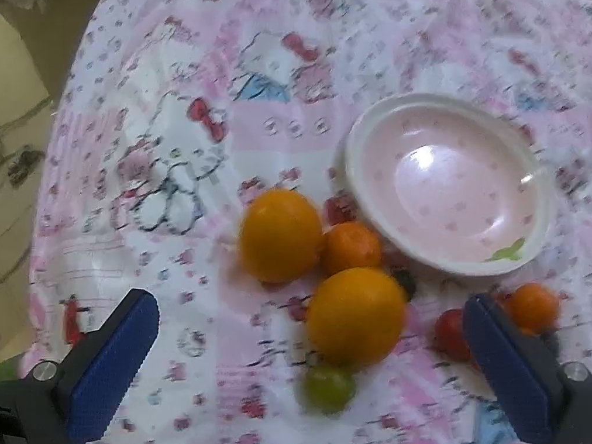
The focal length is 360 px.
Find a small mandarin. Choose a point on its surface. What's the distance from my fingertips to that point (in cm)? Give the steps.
Where the fingertips would meet: at (308, 285), depth ≈ 13.1 cm
Small mandarin: at (352, 247), depth ≈ 24.1 cm
Ahead = object depth - fingertip depth = 24.1 - 13.1 = 11.0 cm
Right of the fingertips ≈ 2.9 cm
Down from the fingertips ≈ 0.3 cm
Total distance = √(ahead² + right² + down²) = √(11.0² + 2.9² + 0.3²) = 11.4 cm
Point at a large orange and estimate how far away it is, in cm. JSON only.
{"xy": [358, 317], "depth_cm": 19.3}
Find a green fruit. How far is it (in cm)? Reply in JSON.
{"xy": [328, 389], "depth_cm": 18.8}
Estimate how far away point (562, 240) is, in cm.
27.5
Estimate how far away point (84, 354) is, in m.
0.069
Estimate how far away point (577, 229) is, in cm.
29.1
